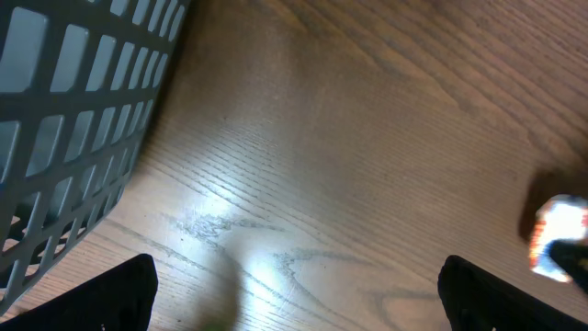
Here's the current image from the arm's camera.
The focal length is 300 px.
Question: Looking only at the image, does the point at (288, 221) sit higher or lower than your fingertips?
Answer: Higher

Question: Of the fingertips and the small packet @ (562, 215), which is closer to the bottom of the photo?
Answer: The fingertips

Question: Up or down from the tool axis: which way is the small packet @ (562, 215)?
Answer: down

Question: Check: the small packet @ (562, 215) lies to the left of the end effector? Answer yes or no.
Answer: No

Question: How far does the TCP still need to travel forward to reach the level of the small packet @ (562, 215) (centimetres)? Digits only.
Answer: 16.4

